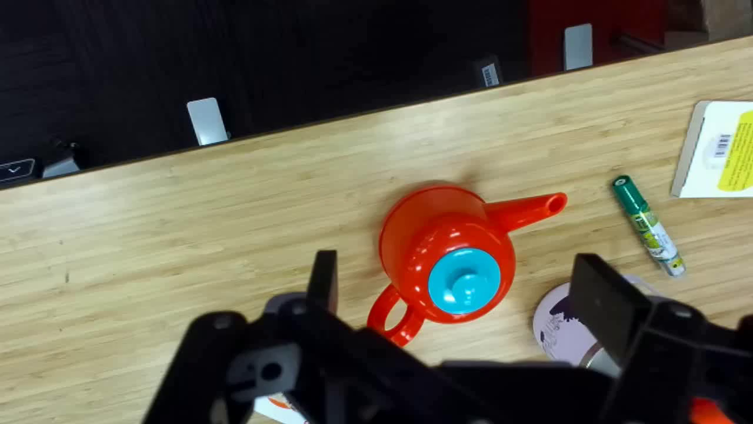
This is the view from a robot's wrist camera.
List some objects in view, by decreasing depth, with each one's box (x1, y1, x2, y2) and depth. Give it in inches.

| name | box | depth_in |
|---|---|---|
| green marker | [612, 175, 686, 277] | 16.8 |
| red teapot | [367, 185, 567, 346] | 13.0 |

